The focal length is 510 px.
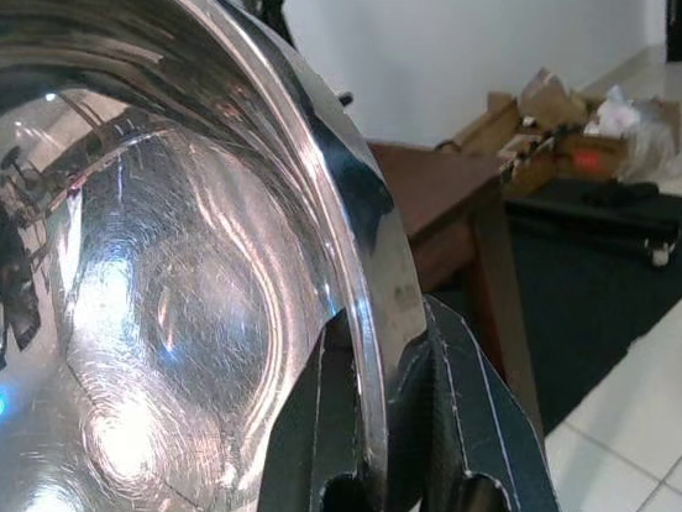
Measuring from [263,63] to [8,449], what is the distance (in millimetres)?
134

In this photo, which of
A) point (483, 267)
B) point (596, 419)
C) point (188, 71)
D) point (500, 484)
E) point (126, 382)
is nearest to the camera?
point (500, 484)

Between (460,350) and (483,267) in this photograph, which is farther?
(483,267)

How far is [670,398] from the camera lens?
2.894 feet

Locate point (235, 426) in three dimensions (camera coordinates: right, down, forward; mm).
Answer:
(-25, 41, 122)

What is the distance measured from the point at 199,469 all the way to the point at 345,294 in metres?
0.084

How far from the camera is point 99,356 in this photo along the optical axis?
13.8 cm

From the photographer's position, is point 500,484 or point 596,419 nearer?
point 500,484

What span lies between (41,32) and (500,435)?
0.120 metres

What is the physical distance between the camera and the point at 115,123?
0.411 ft

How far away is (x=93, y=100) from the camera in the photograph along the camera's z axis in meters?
0.124

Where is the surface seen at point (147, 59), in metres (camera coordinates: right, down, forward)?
(-0.040, -0.041, 0.105)

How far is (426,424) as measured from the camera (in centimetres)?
7.5

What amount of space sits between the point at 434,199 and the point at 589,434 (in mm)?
668

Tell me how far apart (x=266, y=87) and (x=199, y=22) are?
0.049 feet

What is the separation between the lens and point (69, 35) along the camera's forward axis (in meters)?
0.107

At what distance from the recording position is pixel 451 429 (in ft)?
0.212

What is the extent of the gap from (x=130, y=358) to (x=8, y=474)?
0.157ft

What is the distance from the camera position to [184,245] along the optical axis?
0.125m

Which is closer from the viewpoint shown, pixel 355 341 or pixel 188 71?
pixel 355 341

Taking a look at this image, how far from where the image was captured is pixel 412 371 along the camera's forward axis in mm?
73

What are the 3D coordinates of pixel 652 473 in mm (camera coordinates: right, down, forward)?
(499, 347, 799)

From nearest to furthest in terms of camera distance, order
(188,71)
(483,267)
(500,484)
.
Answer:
1. (500,484)
2. (188,71)
3. (483,267)
